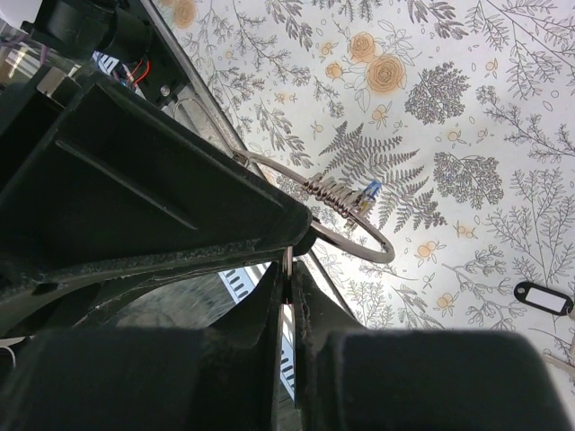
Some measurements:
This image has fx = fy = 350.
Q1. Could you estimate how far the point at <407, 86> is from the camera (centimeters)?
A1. around 36.8 cm

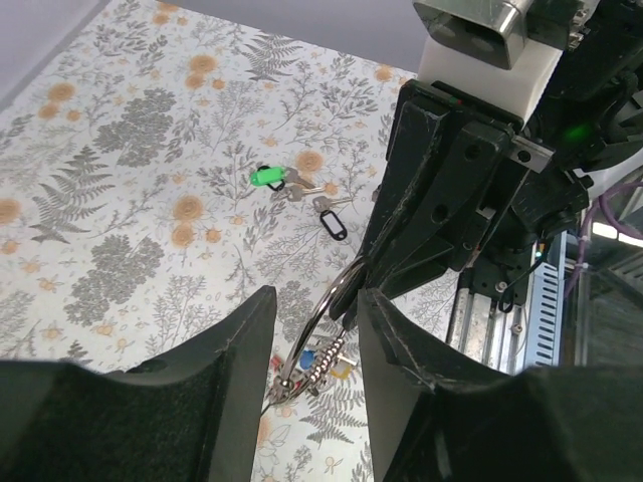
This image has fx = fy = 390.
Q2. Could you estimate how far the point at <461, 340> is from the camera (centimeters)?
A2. around 47.0 cm

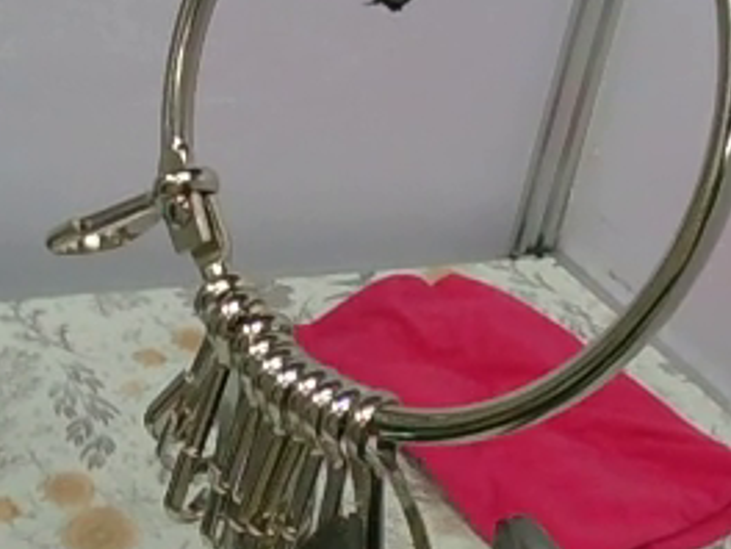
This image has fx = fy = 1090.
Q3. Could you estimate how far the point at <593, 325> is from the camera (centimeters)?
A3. around 87.4 cm

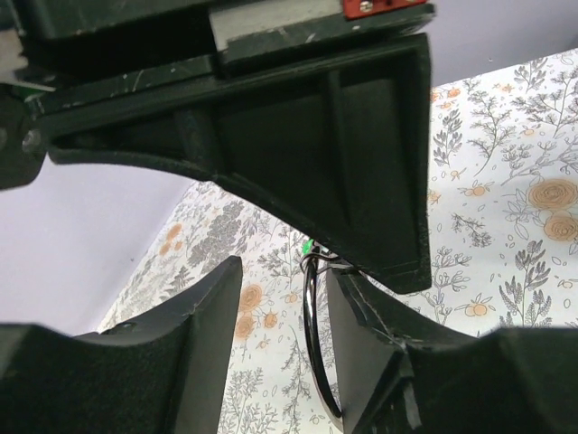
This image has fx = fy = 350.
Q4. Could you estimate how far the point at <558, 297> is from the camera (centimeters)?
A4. around 27.7 cm

